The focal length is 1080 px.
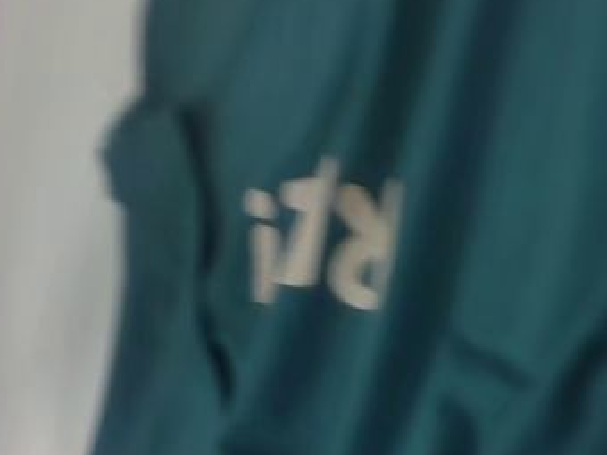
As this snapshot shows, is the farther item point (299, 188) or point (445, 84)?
point (299, 188)

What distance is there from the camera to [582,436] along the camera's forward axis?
29.3 cm

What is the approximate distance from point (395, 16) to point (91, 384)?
373mm

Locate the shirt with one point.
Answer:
[557,380]

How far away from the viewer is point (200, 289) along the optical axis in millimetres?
518

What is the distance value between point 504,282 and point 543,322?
2.2 centimetres

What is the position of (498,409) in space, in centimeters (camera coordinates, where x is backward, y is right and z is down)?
(-32.3, 5.9, 5.5)

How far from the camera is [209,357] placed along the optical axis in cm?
50.0

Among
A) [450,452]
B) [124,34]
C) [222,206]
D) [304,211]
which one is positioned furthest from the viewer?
[124,34]

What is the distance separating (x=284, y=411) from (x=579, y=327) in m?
0.157

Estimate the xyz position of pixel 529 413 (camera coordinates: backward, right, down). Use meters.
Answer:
(-0.311, 0.066, 0.054)

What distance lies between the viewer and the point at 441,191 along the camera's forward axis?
35.6 cm

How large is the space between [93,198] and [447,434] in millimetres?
433

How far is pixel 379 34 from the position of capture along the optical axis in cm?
40.1

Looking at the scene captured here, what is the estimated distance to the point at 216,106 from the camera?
0.538m

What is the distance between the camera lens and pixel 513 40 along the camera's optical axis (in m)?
0.345

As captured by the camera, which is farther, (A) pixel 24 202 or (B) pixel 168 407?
(A) pixel 24 202

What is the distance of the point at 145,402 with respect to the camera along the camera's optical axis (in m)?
0.556
